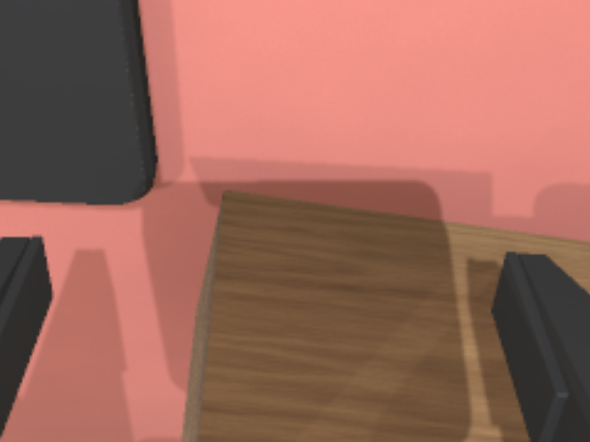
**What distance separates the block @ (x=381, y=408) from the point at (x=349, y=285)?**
2.8 cm

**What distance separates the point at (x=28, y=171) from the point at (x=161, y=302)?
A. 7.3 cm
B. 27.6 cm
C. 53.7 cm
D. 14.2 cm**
A

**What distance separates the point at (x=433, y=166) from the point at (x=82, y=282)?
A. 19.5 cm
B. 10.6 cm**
B

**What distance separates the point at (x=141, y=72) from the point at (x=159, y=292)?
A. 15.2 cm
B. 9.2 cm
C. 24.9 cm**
B

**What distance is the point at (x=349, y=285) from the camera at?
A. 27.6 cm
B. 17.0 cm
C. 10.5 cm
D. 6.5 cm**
B

